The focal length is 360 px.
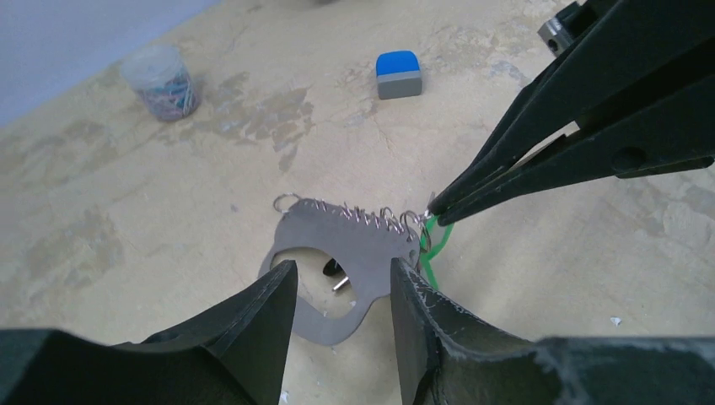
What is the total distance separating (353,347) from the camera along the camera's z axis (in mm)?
232

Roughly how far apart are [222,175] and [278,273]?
23.9 cm

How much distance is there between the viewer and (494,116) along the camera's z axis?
33.0 centimetres

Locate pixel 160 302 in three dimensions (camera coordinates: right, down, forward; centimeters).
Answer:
(-15.0, 7.2, 26.7)

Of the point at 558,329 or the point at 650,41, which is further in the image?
the point at 558,329

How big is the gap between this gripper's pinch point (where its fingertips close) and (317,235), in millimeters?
111

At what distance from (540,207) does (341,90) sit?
22.5cm

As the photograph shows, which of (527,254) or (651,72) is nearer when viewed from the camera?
(651,72)

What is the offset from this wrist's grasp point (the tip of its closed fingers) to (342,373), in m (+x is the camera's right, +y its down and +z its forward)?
(-0.005, 0.079, 0.076)

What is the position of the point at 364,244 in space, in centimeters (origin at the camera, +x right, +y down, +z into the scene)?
(0.1, 2.4, 23.0)

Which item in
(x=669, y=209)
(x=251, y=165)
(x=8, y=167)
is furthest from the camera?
(x=8, y=167)

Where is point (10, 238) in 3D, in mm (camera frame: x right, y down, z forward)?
(-317, 29, 322)

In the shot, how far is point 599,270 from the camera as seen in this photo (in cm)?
24.0

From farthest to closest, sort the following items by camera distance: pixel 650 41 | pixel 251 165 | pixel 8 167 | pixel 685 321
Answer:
pixel 8 167, pixel 251 165, pixel 685 321, pixel 650 41

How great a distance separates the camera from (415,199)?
0.290 metres

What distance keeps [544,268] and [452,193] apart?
0.133 m

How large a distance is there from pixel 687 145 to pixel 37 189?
482 mm

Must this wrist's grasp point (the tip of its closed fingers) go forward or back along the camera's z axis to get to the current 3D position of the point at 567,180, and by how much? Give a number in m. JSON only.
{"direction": "back", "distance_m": 0.025}

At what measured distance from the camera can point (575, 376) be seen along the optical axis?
31 mm

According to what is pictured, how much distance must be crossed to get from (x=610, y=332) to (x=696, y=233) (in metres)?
0.101

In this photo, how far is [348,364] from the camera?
0.227m

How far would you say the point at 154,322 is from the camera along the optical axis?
10.20 inches

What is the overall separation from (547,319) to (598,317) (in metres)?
0.030

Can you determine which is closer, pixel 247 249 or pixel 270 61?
pixel 247 249

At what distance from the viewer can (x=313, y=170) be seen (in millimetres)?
321

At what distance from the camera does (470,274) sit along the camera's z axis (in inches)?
9.83

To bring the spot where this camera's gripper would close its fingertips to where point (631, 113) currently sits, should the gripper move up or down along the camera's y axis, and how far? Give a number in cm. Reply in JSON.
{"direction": "up", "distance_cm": 5.2}
